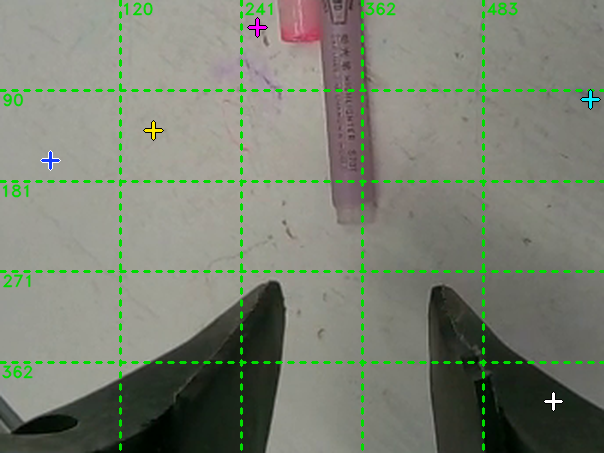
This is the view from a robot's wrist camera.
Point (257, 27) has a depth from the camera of 208 millimetres.
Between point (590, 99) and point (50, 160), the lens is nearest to point (590, 99).
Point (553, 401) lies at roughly 83 millimetres from the camera.
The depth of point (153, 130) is 239 millimetres.
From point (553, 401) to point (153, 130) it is 183 millimetres.
